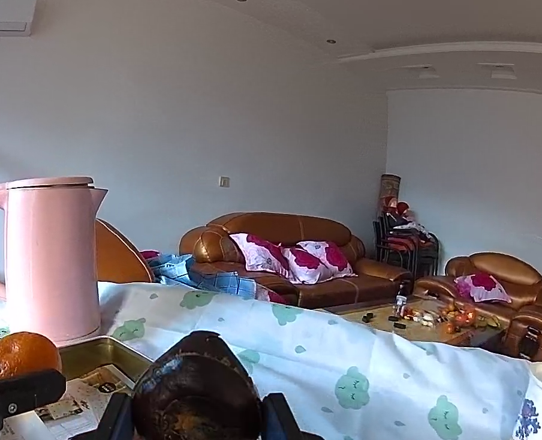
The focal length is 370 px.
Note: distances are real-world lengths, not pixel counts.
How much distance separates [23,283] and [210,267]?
6.605ft

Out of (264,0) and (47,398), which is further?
(264,0)

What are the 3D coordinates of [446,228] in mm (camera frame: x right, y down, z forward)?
(2126, -13, 4099)

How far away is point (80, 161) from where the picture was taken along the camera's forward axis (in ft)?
7.70

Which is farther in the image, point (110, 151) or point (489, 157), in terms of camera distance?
point (489, 157)

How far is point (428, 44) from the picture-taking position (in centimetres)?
335.9

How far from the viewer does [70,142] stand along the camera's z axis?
2290 millimetres

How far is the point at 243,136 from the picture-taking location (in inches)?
128.96

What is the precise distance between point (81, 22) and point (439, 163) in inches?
157.14

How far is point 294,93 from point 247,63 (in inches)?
24.57

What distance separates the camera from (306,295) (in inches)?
97.98

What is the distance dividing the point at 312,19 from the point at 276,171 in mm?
1632

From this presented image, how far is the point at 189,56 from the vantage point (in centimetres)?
286.9

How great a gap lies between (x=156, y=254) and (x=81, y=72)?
1488 millimetres

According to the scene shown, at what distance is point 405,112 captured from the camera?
4.58m

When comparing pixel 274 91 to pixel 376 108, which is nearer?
pixel 274 91

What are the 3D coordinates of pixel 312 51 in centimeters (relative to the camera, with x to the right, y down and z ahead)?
(52.5, -189.0, 379.5)

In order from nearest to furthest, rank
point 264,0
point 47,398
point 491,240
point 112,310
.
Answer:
point 47,398, point 112,310, point 264,0, point 491,240

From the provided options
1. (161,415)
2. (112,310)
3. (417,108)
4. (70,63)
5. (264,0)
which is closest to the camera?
(161,415)

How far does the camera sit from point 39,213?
0.39 metres

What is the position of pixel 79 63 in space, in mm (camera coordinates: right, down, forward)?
(-1295, -1232, 2281)

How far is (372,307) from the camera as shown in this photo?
2.03 meters

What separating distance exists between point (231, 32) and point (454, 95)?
2779 millimetres
